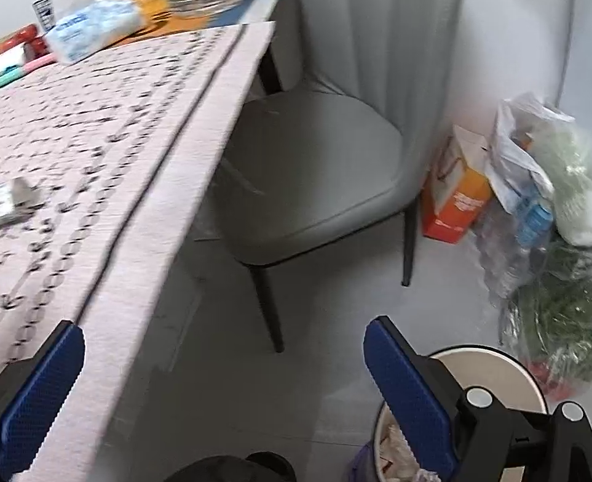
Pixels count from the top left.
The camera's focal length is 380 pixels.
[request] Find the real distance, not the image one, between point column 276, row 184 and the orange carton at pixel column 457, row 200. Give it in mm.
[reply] roughly 555 millimetres
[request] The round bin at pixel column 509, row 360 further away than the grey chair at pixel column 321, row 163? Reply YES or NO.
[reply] NO
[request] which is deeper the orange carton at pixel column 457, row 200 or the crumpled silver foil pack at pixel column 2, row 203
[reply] the orange carton
